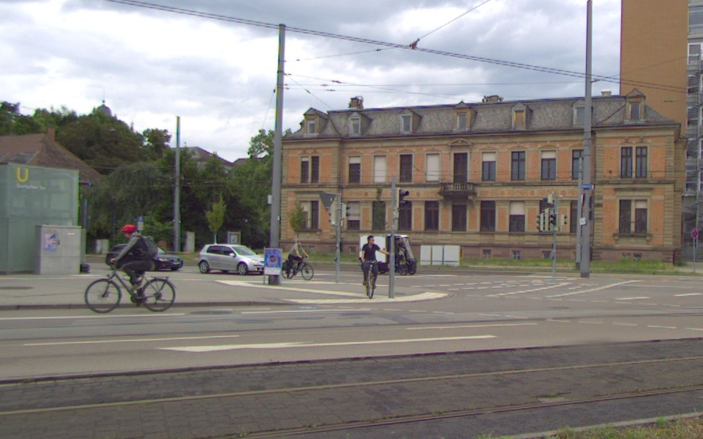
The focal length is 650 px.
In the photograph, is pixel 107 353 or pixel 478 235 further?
pixel 478 235

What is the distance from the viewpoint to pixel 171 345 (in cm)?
905

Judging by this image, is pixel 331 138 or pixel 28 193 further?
pixel 331 138

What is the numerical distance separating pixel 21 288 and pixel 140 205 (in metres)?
44.4

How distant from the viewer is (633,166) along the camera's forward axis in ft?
185

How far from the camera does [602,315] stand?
12950mm

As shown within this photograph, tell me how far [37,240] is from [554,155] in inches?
1580

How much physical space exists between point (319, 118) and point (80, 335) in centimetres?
5484

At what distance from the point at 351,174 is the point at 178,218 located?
17.7 metres

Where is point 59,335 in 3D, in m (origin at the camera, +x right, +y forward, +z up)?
(-4.32, 10.29, -1.68)

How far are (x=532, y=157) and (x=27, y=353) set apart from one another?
50.2 m

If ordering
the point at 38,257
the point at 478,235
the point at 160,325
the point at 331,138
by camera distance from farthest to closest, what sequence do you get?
the point at 331,138 → the point at 478,235 → the point at 38,257 → the point at 160,325

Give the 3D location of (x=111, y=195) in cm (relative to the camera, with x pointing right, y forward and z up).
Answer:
(-2308, 6682, 222)

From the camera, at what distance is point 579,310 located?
14049mm

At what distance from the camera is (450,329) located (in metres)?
10.7

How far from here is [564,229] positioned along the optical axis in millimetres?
52804

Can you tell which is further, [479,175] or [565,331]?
[479,175]

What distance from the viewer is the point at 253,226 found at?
249 ft

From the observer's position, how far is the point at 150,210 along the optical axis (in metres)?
65.5

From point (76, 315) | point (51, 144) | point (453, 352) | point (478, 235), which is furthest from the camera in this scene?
point (51, 144)

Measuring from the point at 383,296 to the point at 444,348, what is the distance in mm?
9803

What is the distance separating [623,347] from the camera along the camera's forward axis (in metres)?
8.73

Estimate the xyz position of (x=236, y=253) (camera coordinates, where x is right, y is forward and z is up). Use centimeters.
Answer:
(-567, 3359, -163)
